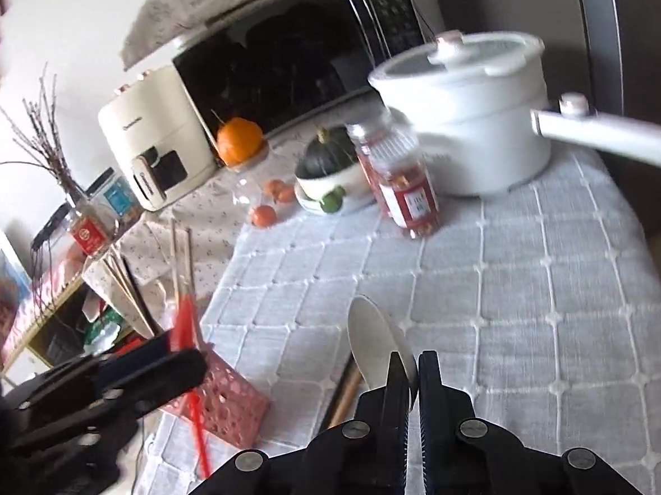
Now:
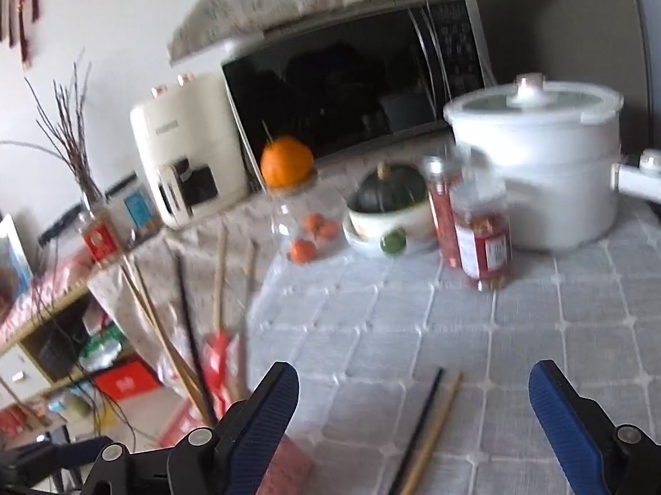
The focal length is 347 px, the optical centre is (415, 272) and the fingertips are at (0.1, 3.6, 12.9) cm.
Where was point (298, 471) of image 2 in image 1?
[257, 408]
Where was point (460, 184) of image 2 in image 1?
[379, 145]
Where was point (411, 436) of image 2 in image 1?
[342, 373]
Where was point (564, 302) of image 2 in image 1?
[486, 246]
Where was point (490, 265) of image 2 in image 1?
[413, 215]
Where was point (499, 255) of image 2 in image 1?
[421, 206]
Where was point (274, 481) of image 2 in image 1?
[236, 416]
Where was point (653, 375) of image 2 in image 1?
[564, 314]
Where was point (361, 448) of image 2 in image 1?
[305, 384]
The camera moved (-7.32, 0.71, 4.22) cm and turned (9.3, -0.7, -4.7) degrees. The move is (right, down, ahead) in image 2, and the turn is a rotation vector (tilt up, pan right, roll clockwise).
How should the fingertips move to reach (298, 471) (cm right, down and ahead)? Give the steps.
Match in image 1: (257, 408)
Lens distortion: too large to triangulate
Depth by eye ≈ 24.0 cm
Right of the camera ≈ -9.6 cm
Down from the camera ≈ 16.4 cm
From the fingertips = (right, down, depth) - fingertips = (-9.6, 16.4, 24.0) - (0.1, 3.6, 12.9) = (-9.7, 12.8, 11.1) cm
Would the fingertips close on that exact spot? no
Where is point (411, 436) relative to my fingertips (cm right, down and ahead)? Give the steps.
Match in image 1: (342, 373)
Lens distortion: significant, but it mostly cancels in the depth
Corrected for the turn = (342, 373) rotated by (-9.3, 0.7, 4.7) degrees = (331, 431)
Disparity in x = 331 - 411 = -80 px
Pixels from centre = 331 - 415 = -84 px
Depth = (focal length * move right - pixels from centre * move ahead) / disparity = (347 * (-7.32) - (-84) * 4.22) / (-80) = (-2540.04 - (-354.48)) / (-80) = -2185.56 / (-80) = 27.3 cm
Right of the camera ≈ -0.3 cm
Down from the camera ≈ 14.0 cm
From the fingertips = (right, down, depth) - fingertips = (-0.3, 14.0, 27.3) - (0.1, 3.6, 12.9) = (-0.4, 10.4, 14.4) cm
Would the fingertips close on that exact spot? no
